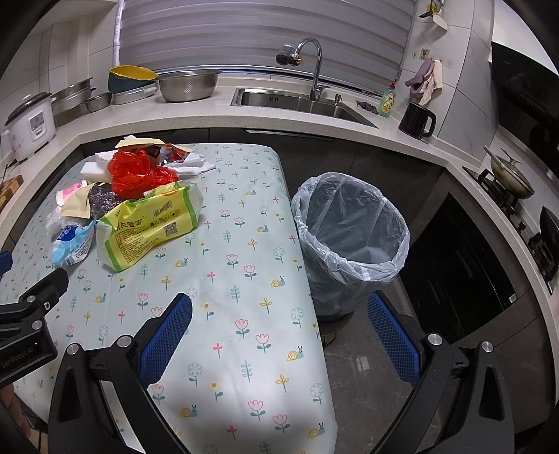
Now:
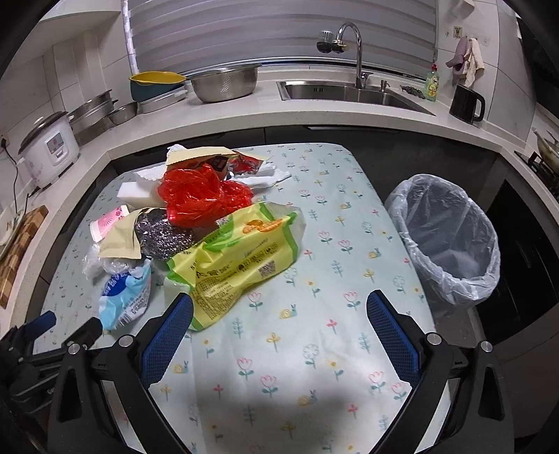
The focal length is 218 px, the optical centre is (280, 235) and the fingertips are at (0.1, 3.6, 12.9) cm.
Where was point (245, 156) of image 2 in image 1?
[176, 148]
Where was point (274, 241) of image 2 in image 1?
[178, 207]
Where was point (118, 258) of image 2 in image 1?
[73, 217]
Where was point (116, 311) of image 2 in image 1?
[64, 252]
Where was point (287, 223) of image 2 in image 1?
[184, 192]
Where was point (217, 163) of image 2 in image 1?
[153, 151]
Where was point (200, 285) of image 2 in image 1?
[122, 234]
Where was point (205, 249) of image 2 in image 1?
[127, 205]
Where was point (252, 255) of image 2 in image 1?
[161, 216]
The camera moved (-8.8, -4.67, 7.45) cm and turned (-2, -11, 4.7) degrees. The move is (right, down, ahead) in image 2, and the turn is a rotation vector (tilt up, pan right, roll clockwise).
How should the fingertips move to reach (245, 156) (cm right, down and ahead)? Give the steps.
Match in image 1: (176, 148)
Lens distortion: too large to triangulate
Depth by eye ≈ 30.3 cm
Right of the camera ≈ -5.2 cm
Down from the camera ≈ -11.6 cm
From the fingertips = (right, down, depth) − fingertips = (-5.2, -11.6, 30.3) − (0.1, 3.6, 12.9) = (-5.3, -15.2, 17.4) cm
Between the fingers? no
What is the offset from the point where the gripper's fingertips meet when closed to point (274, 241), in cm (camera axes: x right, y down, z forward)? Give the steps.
Match in image 1: (178, 207)
Lens distortion: too large to triangulate
Depth by eye ≈ 22.4 cm
Right of the camera = (x − centre x) × depth ÷ focal length = (274 − 280) × 22.4 ÷ 218 = -0.6 cm
Down from the camera = (y − centre y) × depth ÷ focal length = (241 − 235) × 22.4 ÷ 218 = 0.6 cm
From the fingertips = (right, down, depth) − fingertips = (-0.6, 0.6, 22.4) − (0.1, 3.6, 12.9) = (-0.7, -3.0, 9.5) cm
Between the fingers? no
